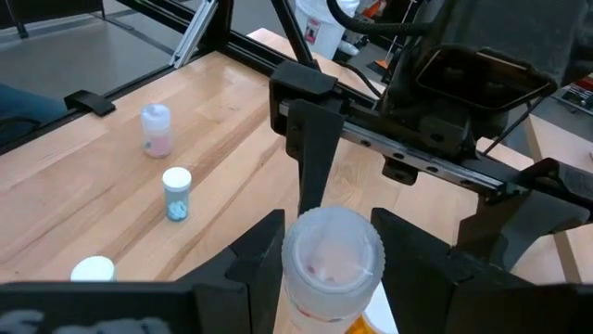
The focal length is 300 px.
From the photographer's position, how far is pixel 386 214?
3.84 inches

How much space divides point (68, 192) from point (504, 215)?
0.381 m

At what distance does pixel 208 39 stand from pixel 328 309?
59.7 centimetres

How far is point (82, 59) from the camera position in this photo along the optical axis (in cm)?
180.4

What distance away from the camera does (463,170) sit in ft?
0.541

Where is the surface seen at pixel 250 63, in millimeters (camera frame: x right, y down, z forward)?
(-91, -204, 580)

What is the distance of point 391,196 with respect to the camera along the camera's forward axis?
0.445 metres

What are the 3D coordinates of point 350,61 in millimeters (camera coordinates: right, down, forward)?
(469, -945, 2642)

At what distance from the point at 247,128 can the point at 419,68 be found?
34.6 centimetres

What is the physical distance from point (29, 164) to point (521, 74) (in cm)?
43.0

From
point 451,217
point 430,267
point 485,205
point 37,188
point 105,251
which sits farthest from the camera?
point 451,217

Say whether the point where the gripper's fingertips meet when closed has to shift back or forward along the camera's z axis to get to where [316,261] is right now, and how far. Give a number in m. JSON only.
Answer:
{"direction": "back", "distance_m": 0.021}

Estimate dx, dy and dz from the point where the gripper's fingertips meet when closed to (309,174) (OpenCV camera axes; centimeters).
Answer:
(-0.4, -1.5, 4.3)

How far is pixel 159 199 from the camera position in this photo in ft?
1.100

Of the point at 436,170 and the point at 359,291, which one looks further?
the point at 436,170

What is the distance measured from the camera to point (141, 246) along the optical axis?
0.966ft

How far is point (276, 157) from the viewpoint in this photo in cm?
43.4

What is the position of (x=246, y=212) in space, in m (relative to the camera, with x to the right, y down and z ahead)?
(-0.061, 0.052, 0.355)

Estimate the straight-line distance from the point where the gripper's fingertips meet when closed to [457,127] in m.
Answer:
0.084

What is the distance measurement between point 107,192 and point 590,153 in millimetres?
585

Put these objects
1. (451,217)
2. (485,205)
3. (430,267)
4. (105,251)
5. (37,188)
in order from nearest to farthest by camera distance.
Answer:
(430,267) < (485,205) < (105,251) < (37,188) < (451,217)

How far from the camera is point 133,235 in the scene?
300 millimetres

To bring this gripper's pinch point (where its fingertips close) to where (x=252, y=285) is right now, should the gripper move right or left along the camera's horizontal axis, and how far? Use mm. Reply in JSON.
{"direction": "left", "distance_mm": 20}

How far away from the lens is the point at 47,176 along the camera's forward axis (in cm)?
31.7

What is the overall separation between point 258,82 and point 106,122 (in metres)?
0.266

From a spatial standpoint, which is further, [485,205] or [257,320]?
[485,205]

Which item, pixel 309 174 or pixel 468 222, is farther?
pixel 468 222
